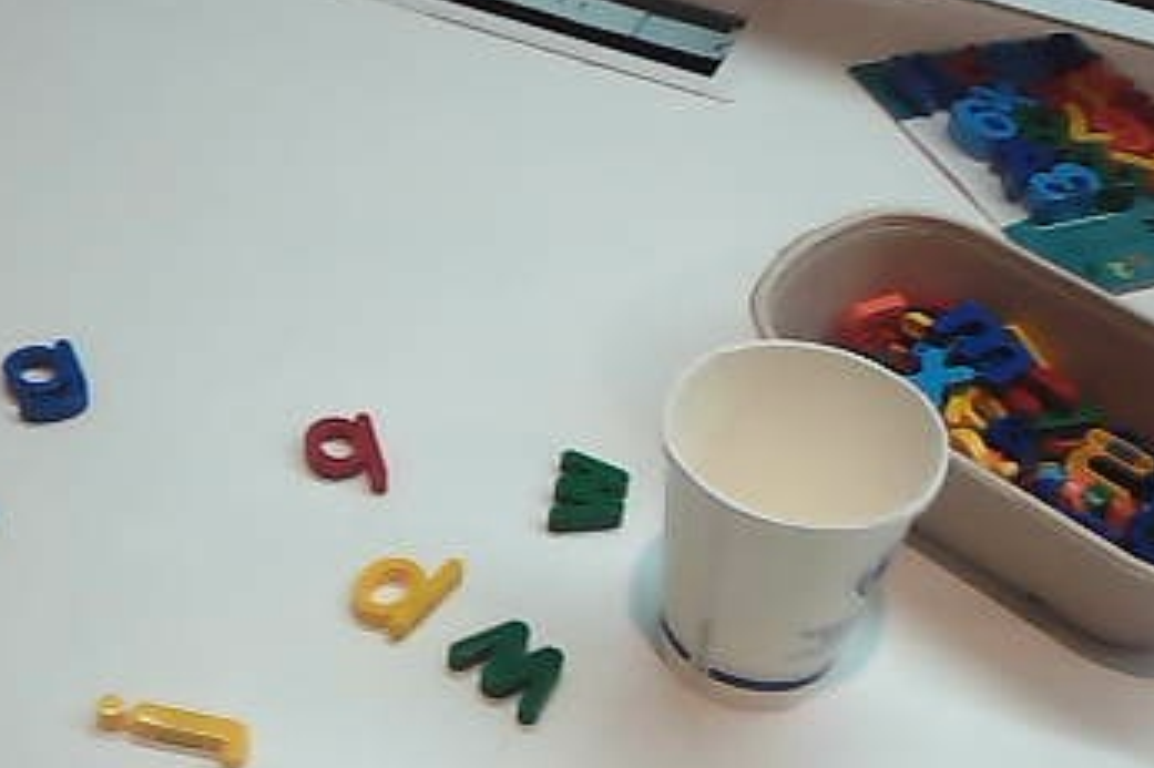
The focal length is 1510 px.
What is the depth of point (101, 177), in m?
0.566
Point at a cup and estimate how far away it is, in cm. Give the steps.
Location: (806, 453)
Endpoints: (672, 660), (853, 358)
Apparent size = √((853 - 672)² + (660 - 358)²) = 352 px
Actual size ≈ 9.8 cm
Depth = focal length × actual size / apparent size = 1510 × 9.8 / 352 = 42.0 cm
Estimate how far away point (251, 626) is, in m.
0.428
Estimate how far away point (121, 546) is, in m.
0.442
